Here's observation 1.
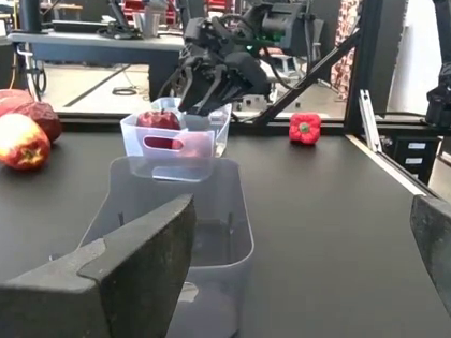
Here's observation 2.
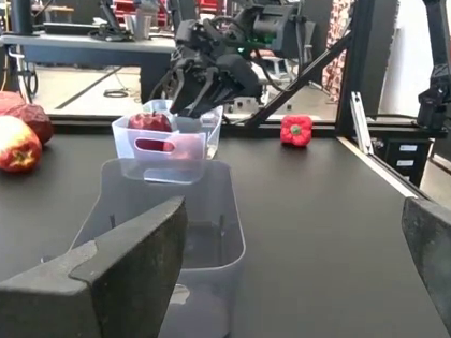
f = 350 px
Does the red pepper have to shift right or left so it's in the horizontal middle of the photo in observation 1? left
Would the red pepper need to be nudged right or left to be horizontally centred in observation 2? left
